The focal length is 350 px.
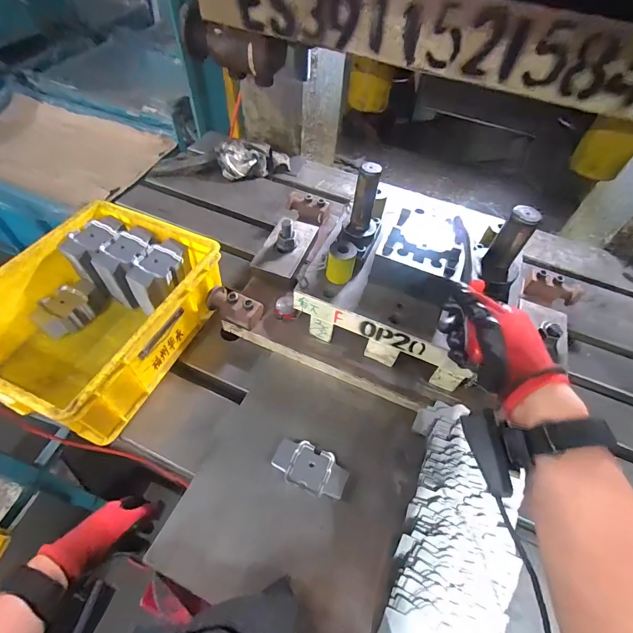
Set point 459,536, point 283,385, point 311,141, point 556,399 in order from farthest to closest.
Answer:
point 311,141
point 283,385
point 459,536
point 556,399

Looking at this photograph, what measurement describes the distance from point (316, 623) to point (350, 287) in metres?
0.436

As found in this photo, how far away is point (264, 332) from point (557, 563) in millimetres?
474

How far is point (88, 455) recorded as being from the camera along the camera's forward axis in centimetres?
103.3

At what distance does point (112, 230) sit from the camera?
62.7 cm

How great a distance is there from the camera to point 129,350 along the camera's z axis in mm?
473

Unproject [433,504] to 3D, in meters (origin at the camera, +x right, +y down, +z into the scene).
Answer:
(0.157, 0.253, 0.470)

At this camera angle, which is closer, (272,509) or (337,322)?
(272,509)

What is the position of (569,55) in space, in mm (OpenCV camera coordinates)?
(171, -176, 236)

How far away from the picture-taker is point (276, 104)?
106.4cm

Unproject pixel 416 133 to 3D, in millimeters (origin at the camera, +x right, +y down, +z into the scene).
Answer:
(547, -995, 1902)

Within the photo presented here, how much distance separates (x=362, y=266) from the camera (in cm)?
58.1

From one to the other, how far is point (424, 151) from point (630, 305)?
4.826 ft

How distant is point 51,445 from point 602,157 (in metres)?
1.271

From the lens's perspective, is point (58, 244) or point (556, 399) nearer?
point (556, 399)

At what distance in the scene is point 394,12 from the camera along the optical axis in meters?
0.259

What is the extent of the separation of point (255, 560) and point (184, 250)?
0.479 meters

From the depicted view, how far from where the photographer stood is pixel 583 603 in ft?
0.806

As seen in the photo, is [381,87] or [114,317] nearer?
[114,317]

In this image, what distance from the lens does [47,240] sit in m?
0.607

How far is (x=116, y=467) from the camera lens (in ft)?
3.586

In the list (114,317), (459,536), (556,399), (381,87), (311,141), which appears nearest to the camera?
(556,399)

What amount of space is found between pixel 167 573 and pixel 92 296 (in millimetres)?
454
